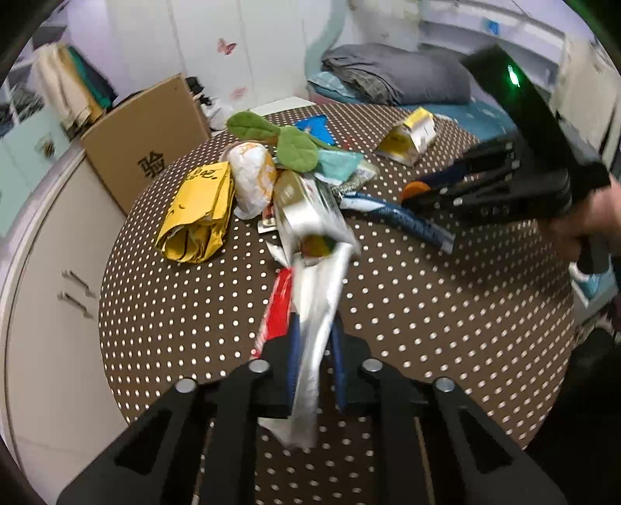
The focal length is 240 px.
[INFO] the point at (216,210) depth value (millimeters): 182
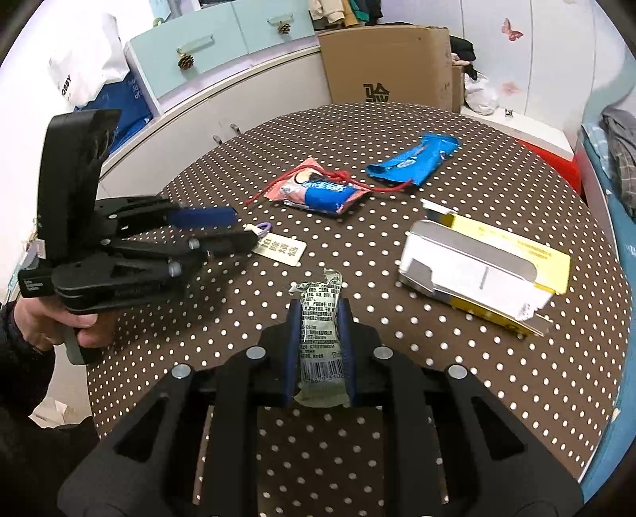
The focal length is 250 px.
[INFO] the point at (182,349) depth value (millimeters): 146
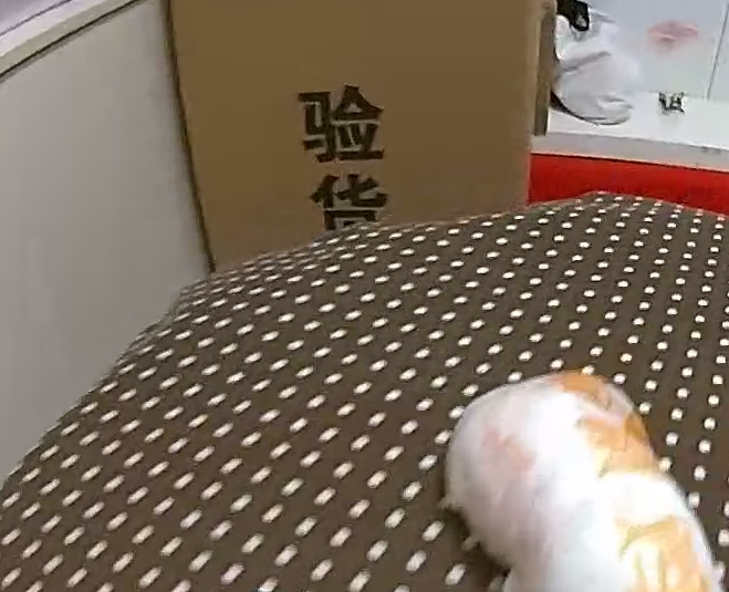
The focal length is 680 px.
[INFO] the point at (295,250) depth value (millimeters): 343
